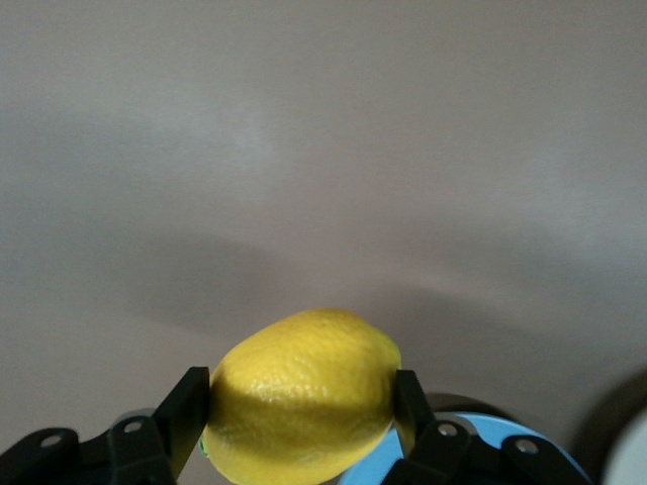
Estimate how far from the lens the lemon at (303,399) is.
12.6 cm

What's the depth of the point at (371,235) in this frame?
29.1 cm

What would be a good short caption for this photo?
Lemon held in a black gripper

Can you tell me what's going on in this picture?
A black two-fingered gripper is holding a yellow lemon above a plain greyish surface, with part of a blue rounded object and a whitish one visible near the bottom right.

